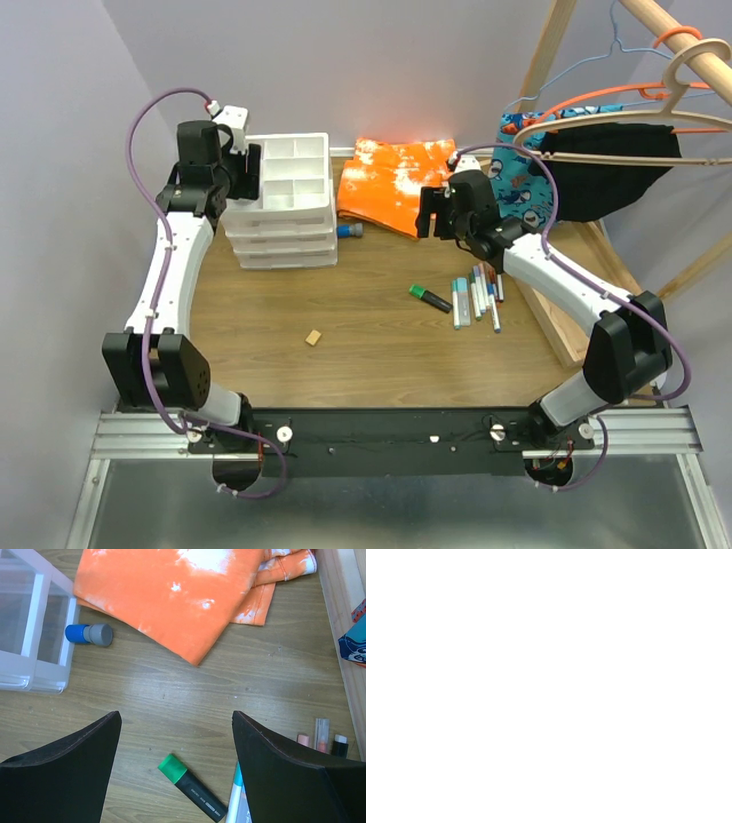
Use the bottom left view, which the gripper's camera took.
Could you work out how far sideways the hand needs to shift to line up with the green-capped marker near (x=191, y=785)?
It's 0.016 meters right.

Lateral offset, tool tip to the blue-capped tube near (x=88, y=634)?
That's 0.130 meters left.

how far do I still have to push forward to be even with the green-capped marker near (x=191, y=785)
That'd be 0.008 meters.

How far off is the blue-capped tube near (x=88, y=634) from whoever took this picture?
It's 0.322 meters away.

